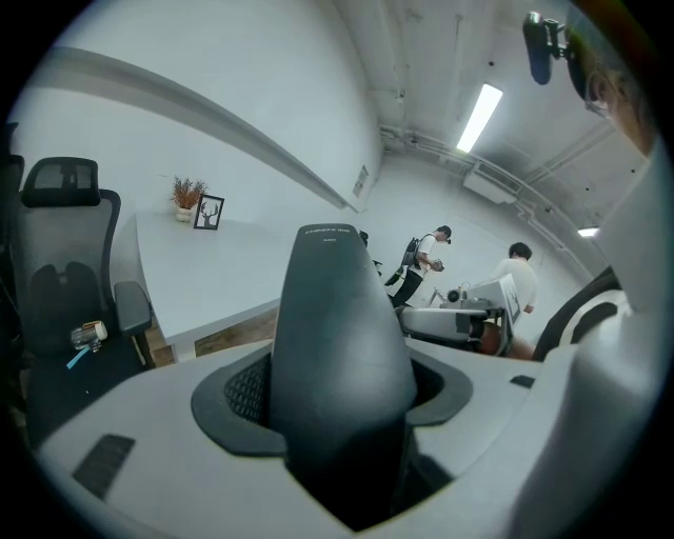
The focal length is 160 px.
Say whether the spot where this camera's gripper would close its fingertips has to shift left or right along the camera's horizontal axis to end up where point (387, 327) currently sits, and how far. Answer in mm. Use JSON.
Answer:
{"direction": "right", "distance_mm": 23}

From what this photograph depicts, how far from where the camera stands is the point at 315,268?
112 mm

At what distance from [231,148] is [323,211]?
5.242ft

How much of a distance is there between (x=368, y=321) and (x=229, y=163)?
1351 mm

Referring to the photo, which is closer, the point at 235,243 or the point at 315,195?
the point at 235,243

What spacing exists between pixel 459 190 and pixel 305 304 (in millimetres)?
3779

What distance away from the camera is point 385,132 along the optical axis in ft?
7.178

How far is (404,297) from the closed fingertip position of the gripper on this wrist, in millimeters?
2221

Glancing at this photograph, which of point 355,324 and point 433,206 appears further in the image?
point 433,206

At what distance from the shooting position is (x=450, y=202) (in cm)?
260.5

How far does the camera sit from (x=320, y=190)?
6.600 ft

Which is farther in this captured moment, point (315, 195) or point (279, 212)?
point (315, 195)

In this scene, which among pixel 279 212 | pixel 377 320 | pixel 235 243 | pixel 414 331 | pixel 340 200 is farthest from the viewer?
pixel 340 200

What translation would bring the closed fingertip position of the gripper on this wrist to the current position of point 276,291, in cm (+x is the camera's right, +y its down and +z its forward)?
(-21.0, 3.1, 42.0)

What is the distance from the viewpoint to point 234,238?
81.5cm

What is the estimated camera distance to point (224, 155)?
32.56 inches

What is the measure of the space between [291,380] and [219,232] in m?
1.025

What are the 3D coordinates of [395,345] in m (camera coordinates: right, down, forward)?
(0.034, 0.045, 0.081)

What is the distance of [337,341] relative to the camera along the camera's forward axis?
0.083 metres

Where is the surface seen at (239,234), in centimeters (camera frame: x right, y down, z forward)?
(-61.2, -21.0, 92.4)

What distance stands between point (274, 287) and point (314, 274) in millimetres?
483

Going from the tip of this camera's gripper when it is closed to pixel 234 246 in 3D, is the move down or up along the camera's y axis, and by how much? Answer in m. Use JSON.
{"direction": "up", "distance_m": 0.153}

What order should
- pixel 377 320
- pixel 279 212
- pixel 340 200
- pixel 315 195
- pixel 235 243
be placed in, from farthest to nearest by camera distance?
pixel 340 200 → pixel 315 195 → pixel 279 212 → pixel 235 243 → pixel 377 320

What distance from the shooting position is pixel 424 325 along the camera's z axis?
0.429ft

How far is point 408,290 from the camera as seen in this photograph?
2042 millimetres

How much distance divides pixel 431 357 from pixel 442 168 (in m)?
3.821

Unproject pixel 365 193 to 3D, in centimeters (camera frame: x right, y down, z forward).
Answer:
(63.3, -149.3, 300.9)
